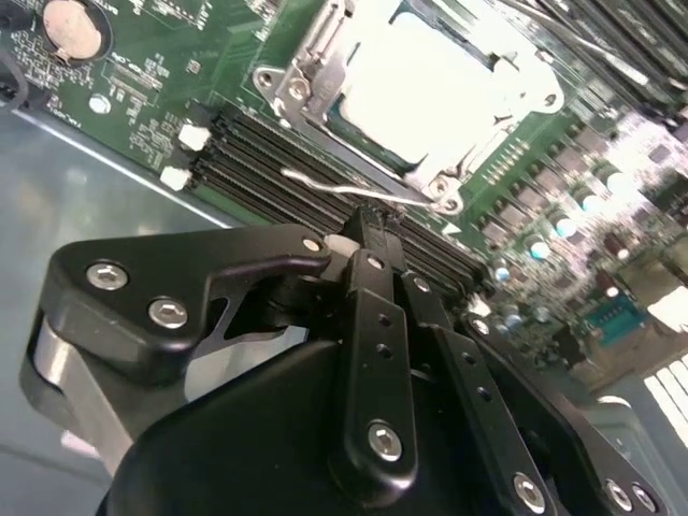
- Of the surface at (178, 91) and the surface at (373, 231), which is a longer way from the camera?
- The surface at (178, 91).
- Of the surface at (571, 445) and the surface at (92, 186), which is a longer way from the camera?
- The surface at (92, 186).
- Of the surface at (306, 87) and the surface at (629, 501), which is a longer way from the camera?
- The surface at (306, 87).
- what depth is the surface at (313, 34) at
Use millimetres. A rough figure will do. Spell it out.
- One hundred forty-nine millimetres.
- what is distance between the surface at (178, 91) and the surface at (313, 34)
Use millimetres. A rough figure will do. Spell it out.
- Fifty-nine millimetres.
